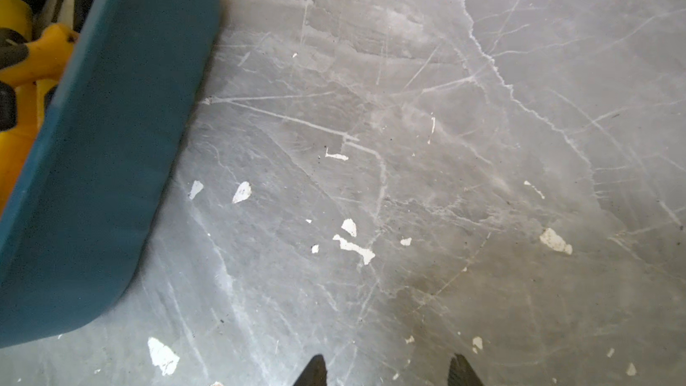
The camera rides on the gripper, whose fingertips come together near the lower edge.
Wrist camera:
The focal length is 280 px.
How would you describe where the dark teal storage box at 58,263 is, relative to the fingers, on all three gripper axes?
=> left by 131 mm; up by 19 mm; forward by 29 mm
